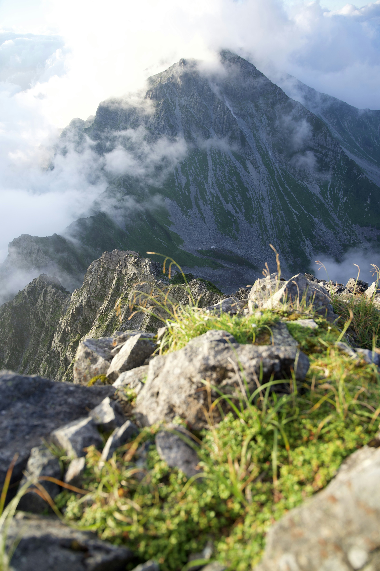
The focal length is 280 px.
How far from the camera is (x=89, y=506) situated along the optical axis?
142 inches

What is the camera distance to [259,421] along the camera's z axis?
422 cm

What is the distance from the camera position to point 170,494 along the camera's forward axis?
3.62m

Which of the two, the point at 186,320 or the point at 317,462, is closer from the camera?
the point at 317,462

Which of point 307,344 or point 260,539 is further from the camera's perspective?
point 307,344

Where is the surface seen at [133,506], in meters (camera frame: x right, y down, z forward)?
(-0.69, 2.71, 3.42)

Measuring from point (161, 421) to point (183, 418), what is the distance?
0.38m

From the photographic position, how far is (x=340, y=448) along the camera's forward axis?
367 centimetres

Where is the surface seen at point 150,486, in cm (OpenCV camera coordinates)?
(-53, 265, 368)

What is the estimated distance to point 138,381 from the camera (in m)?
6.43

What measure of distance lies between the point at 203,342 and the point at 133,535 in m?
3.17

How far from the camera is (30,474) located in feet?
13.4

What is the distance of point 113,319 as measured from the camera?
5050 centimetres

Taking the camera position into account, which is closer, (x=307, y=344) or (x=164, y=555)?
(x=164, y=555)

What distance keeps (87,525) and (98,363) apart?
539cm

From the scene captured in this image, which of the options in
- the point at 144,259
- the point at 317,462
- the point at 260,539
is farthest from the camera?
the point at 144,259

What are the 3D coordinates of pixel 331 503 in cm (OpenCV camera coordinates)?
(142, 220, 282)

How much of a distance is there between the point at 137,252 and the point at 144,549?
58.1 meters

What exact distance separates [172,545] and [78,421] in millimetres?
2631

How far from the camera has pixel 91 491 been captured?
3760 millimetres

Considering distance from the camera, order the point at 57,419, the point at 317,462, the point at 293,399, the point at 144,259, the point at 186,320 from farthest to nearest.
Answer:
1. the point at 144,259
2. the point at 186,320
3. the point at 57,419
4. the point at 293,399
5. the point at 317,462

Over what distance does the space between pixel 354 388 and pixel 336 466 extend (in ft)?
5.08

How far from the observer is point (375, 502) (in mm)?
2570
